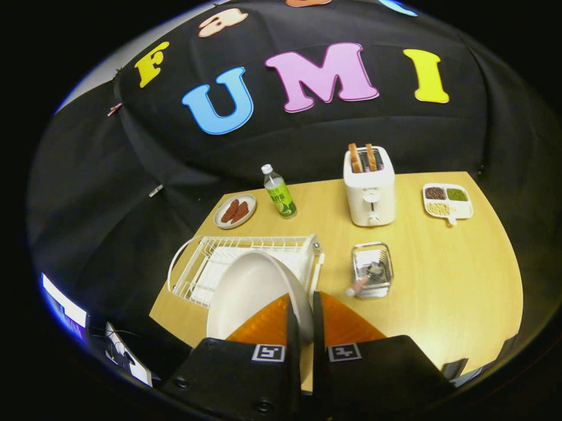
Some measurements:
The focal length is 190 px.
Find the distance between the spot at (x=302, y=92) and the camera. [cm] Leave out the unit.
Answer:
56.0
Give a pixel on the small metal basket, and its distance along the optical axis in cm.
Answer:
(x=372, y=269), 36.0 centimetres
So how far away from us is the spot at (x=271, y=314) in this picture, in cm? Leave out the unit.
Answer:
10.4
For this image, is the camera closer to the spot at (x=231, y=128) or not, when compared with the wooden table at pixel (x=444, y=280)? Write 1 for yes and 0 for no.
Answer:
0
